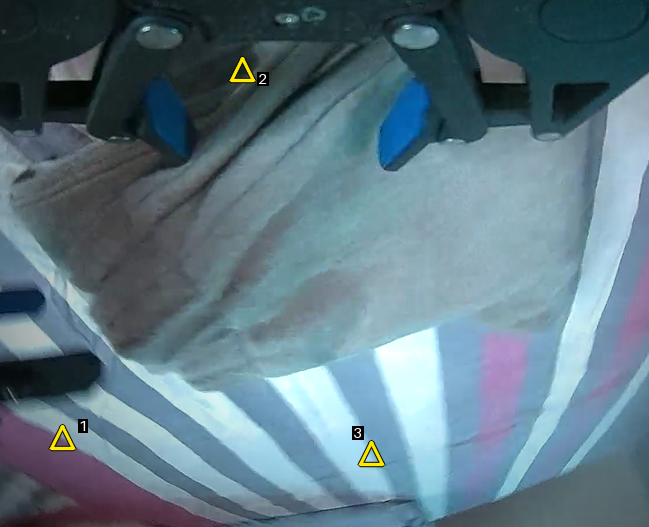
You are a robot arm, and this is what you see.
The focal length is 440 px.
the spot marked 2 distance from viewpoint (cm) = 14.1
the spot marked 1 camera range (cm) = 44.6
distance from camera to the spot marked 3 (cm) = 55.7
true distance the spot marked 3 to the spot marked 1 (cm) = 42.1
